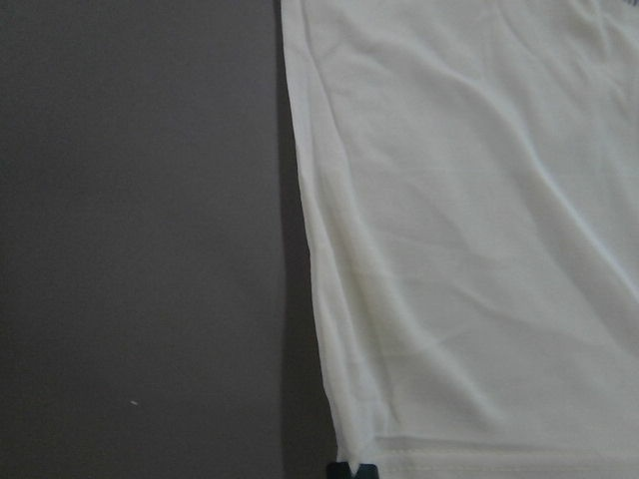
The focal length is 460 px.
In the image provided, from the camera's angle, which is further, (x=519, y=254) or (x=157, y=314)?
(x=519, y=254)

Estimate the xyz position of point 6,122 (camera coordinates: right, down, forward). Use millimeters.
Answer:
(-123, -47, 182)

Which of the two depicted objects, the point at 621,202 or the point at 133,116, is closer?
the point at 133,116

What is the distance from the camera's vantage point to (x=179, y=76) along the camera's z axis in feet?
0.645

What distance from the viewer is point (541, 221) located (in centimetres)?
21.3

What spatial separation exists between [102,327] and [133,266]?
0.025 metres

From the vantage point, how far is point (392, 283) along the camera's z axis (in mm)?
196

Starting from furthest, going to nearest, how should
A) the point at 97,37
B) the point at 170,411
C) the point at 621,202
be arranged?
the point at 621,202 → the point at 97,37 → the point at 170,411

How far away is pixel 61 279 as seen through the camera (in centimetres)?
17.5

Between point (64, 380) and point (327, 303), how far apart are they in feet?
0.333

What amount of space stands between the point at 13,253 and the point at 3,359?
39mm

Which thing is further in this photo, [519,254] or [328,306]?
[519,254]

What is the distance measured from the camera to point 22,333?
16.9 cm

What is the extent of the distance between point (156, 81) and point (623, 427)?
0.820 ft

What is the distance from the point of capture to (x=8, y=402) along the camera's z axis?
6.49 inches

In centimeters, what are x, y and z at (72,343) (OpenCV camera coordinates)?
(-9.2, 3.8, 17.2)

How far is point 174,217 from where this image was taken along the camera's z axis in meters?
0.186

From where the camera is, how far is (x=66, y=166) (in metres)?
0.183

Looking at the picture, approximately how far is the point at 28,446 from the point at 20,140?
0.377 feet

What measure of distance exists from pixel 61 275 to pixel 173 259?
0.135 ft

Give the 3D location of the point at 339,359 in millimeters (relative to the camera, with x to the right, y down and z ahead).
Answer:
(8, 46, 183)

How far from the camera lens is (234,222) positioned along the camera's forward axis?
0.190 m

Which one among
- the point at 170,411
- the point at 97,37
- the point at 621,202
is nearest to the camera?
the point at 170,411
